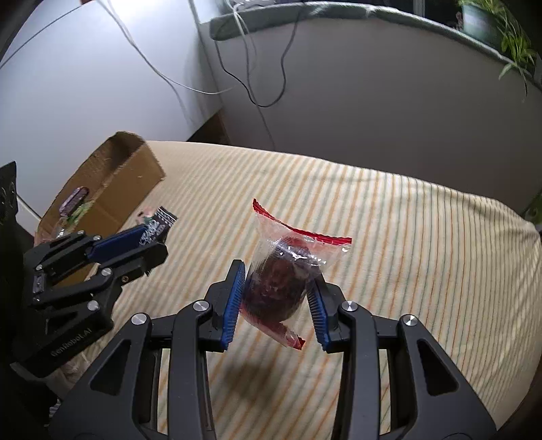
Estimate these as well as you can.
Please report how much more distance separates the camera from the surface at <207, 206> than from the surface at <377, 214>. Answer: 4.1 cm.
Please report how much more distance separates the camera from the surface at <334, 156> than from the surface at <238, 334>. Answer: 46.3 cm.
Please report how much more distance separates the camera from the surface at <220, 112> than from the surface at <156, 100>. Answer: 24.0 cm.
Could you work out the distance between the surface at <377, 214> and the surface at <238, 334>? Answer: 16.5 cm.
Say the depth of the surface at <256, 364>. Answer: 13.0 cm.
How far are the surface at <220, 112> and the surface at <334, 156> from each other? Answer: 41.5 cm.
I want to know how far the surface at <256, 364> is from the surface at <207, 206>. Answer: 16.6 cm.
